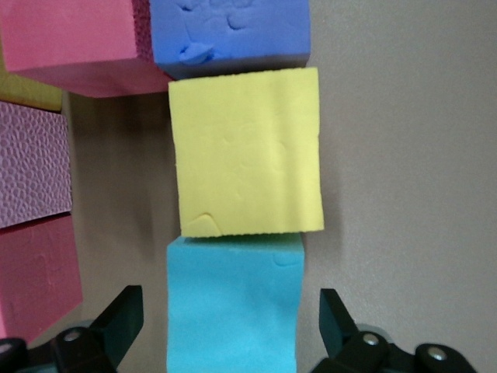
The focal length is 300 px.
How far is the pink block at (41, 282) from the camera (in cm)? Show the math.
True size ≈ 6.1 cm
Edges: (41, 220), (41, 333)
Size in the image = 333 − 220 = 113 px
Depth = focal length × true size ÷ size in the image = 300 × 6.1 ÷ 113 = 16.2 cm
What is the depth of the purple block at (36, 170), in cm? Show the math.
True size ≈ 5.9 cm
Edges: (36, 109), (36, 218)
Size in the image = 218 − 109 = 109 px
Depth = focal length × true size ÷ size in the image = 300 × 5.9 ÷ 109 = 16.2 cm
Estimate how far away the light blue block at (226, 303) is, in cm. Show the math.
True size ≈ 5.4 cm
Edges: (168, 303), (298, 303)
Size in the image = 298 − 168 = 130 px
Depth = focal length × true size ÷ size in the image = 300 × 5.4 ÷ 130 = 12.5 cm
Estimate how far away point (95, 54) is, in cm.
11.8
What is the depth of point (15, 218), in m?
0.147
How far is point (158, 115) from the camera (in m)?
0.177
